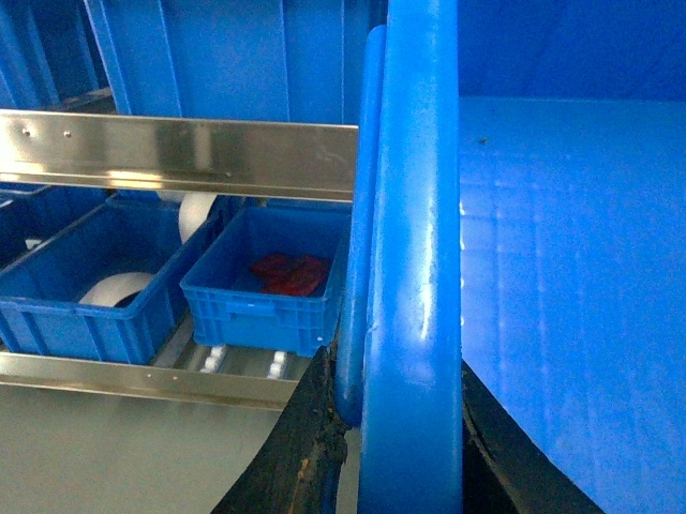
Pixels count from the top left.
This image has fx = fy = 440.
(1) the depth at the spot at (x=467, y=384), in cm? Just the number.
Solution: 8.4
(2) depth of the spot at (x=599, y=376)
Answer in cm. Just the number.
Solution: 22.3
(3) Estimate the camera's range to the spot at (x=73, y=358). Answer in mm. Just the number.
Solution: 905
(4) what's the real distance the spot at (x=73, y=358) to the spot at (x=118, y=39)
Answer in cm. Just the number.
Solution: 70.0
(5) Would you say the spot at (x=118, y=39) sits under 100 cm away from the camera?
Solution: yes
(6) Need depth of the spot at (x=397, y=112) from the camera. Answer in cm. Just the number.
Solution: 9.1
